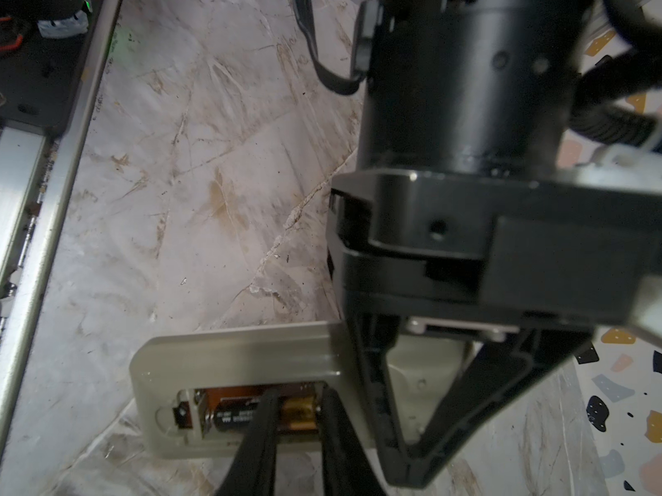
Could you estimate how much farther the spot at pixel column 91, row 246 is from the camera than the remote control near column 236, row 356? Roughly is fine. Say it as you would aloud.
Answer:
seventy-four millimetres
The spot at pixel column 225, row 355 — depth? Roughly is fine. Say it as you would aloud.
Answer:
one hundred millimetres
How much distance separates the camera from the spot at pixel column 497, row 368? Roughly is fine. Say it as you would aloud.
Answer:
ninety-one millimetres
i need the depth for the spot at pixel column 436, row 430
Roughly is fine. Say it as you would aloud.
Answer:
one hundred one millimetres
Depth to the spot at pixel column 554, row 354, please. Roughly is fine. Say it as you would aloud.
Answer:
eighty-three millimetres
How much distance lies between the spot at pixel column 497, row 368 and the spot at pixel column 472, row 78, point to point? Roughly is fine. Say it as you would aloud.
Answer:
seventy-six millimetres
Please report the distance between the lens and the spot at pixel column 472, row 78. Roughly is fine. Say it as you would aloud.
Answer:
sixty-six millimetres
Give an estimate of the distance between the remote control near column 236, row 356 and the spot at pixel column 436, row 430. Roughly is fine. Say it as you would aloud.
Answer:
seventy-three millimetres
